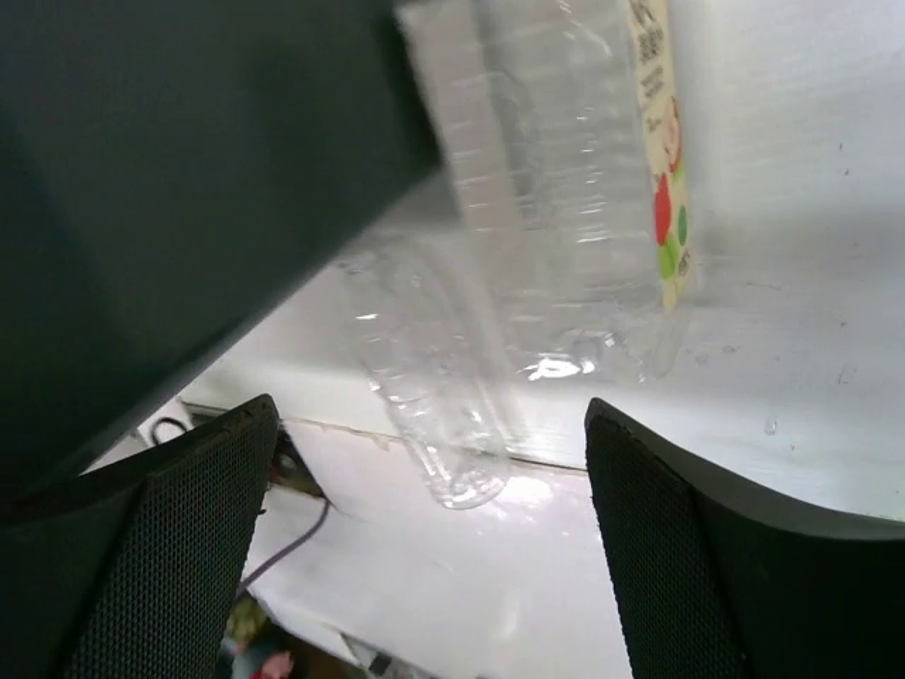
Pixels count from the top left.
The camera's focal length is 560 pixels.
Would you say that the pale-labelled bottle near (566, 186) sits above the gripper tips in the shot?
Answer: Yes.
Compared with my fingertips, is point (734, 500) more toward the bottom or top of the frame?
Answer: Bottom.
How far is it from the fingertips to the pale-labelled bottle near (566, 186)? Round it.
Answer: About 11 cm.
